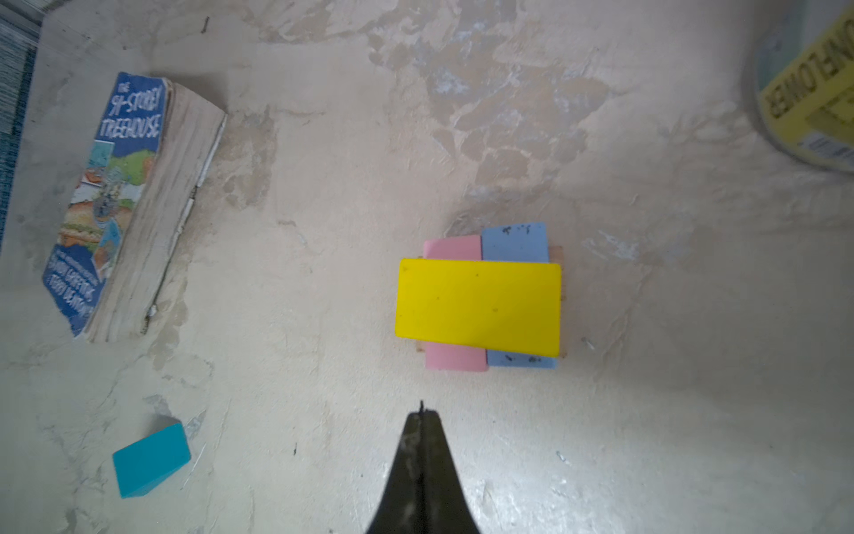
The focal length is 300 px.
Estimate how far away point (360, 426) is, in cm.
18.4
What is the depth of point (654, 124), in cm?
15.2
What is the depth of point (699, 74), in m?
0.15
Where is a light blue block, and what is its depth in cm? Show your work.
Position in the image: (155, 457)
Edge pixels: (141, 440), (161, 481)
Apparent span = √((161 - 141)² + (481 - 440)²) = 46 px
Real span ≈ 3.2 cm
Depth = focal length × real span / apparent span = 300 × 3.2 / 46 = 20.9 cm
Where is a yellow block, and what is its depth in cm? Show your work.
Position in the image: (487, 305)
Edge pixels: (397, 304), (560, 310)
Apparent span = √((560 - 397)² + (310 - 304)²) = 163 px
Real span ≈ 5.9 cm
Depth = focal length × real span / apparent span = 300 × 5.9 / 163 = 10.9 cm
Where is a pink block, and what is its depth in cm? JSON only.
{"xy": [443, 357], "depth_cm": 14.1}
